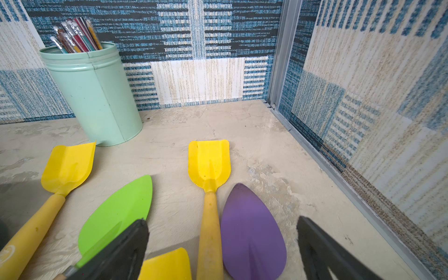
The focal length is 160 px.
The gripper's remaining advance to be level with the yellow handle at [35, 230] is 2 inches.
To center the yellow handle at [35, 230] on the tool axis, the gripper moves 8 inches left and 3 inches down.
The left/right displacement of the yellow shovel at [67, 170] relative to the tool tip is 10 inches left.
The estimated depth of the yellow shovel at [67, 170] from the camera is 11 inches.
